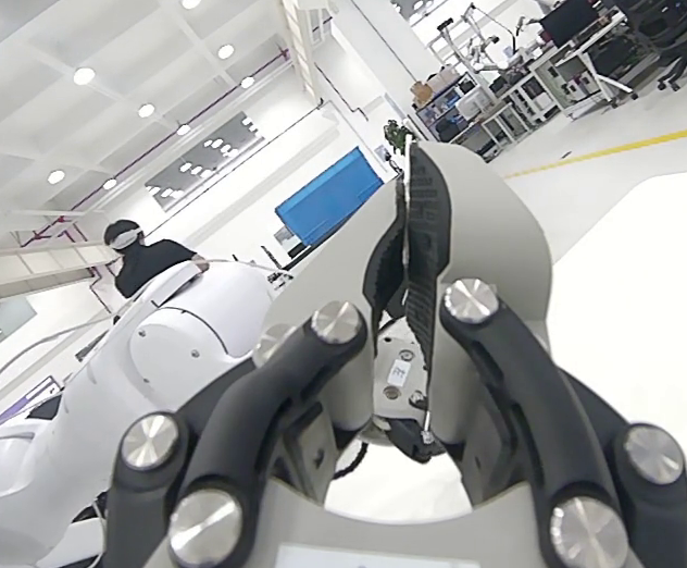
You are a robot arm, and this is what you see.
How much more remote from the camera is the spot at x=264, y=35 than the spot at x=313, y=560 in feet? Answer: 19.7
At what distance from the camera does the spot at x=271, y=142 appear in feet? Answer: 20.7
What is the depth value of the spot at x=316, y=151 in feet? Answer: 20.8
